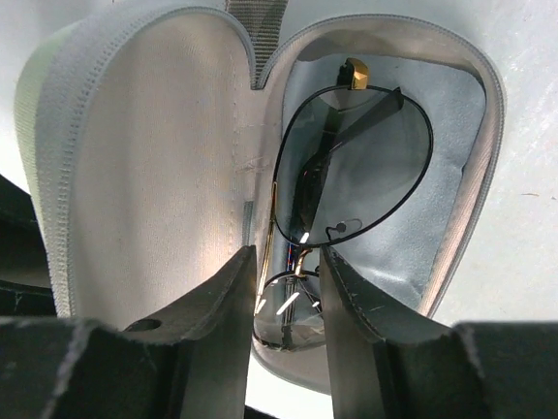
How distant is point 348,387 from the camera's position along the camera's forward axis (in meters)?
0.07

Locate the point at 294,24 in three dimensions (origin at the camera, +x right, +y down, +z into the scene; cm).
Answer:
(0.6, -6.9, 14.1)

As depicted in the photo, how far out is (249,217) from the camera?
151 millimetres

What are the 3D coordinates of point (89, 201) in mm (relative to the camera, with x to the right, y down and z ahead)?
(-42, -2, 85)

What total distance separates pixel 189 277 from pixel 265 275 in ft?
0.17

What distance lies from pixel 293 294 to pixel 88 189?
0.12 metres

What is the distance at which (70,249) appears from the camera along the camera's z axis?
0.08m

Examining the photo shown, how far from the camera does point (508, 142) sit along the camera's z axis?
0.472 feet

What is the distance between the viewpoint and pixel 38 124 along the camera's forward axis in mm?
65

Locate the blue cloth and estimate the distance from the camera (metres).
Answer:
(450, 120), 0.135 metres

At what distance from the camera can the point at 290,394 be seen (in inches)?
10.93

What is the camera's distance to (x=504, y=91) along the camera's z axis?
134 millimetres

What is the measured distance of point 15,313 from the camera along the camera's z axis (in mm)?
98

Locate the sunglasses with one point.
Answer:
[349,169]

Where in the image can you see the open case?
(465, 238)

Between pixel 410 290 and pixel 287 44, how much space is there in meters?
0.12

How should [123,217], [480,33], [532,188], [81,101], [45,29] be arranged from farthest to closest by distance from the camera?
[45,29] → [532,188] → [480,33] → [123,217] → [81,101]

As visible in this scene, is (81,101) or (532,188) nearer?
(81,101)

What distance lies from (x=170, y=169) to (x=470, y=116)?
4.06 inches

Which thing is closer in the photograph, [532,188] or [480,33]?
[480,33]
